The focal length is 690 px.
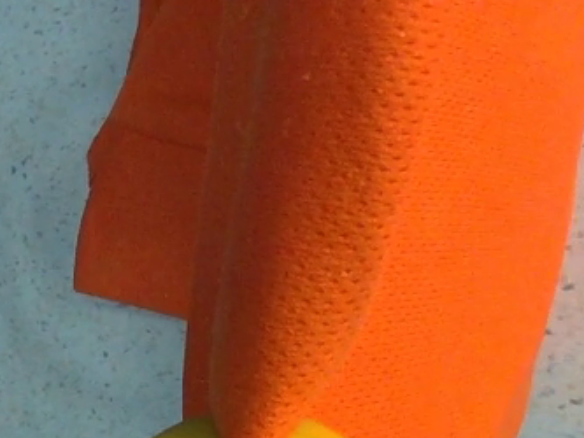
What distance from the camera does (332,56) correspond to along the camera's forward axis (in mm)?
79

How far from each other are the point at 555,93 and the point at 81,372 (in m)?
0.255

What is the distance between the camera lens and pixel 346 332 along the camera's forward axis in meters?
0.084

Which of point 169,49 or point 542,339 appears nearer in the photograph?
point 542,339

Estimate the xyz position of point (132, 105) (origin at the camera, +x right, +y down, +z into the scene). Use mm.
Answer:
(-68, -48, 288)

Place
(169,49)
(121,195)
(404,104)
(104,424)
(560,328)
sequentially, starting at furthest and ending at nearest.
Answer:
(104,424)
(121,195)
(169,49)
(560,328)
(404,104)

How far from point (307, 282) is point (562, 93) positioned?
14.4 centimetres

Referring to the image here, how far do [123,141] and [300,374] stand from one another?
229mm

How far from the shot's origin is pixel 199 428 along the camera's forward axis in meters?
0.088

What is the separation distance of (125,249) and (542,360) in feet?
0.572

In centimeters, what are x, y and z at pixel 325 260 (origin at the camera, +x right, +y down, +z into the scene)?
(0.4, 0.5, 8.1)

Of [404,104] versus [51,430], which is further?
[51,430]

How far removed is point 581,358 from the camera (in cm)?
23.0

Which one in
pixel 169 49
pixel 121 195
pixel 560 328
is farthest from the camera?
pixel 121 195

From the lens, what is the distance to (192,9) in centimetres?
26.7

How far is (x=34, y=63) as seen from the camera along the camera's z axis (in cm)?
33.8

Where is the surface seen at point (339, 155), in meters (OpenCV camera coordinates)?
(0.005, -0.007, 0.079)

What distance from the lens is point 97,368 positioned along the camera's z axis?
332 millimetres

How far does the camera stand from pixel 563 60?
0.194m

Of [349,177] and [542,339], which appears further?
[542,339]

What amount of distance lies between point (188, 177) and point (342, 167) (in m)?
0.205

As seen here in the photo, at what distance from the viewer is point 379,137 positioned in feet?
0.259
